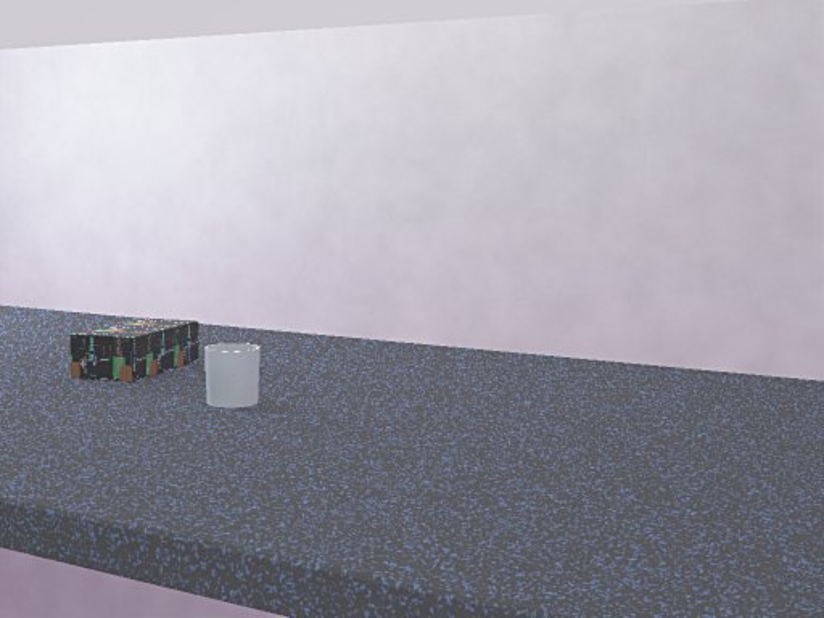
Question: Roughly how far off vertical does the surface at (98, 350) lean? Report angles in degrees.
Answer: 0°

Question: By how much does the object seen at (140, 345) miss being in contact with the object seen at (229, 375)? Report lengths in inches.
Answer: 4 inches

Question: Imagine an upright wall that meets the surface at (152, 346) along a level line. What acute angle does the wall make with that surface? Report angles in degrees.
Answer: 0°

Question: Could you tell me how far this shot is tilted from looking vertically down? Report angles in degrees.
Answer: 84°

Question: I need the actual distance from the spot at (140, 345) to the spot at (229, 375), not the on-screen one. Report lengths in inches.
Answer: 6 inches

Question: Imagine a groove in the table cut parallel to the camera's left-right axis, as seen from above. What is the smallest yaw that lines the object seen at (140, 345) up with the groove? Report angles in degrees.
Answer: 76°

